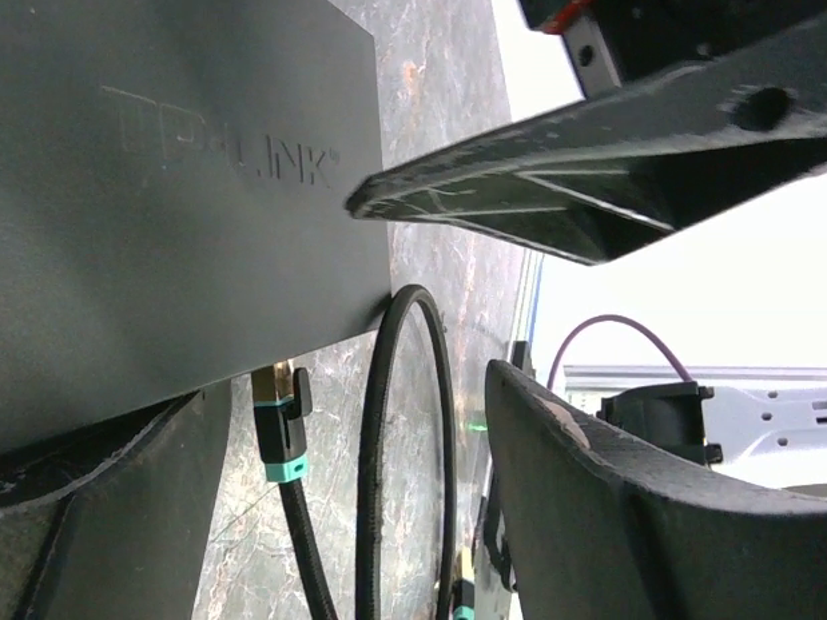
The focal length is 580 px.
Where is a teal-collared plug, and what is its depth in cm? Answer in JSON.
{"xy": [283, 400], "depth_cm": 14.8}
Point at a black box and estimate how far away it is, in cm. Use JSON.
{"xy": [87, 146], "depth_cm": 9.0}
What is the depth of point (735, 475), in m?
0.379
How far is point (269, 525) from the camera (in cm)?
17.6
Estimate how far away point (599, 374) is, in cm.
72.2
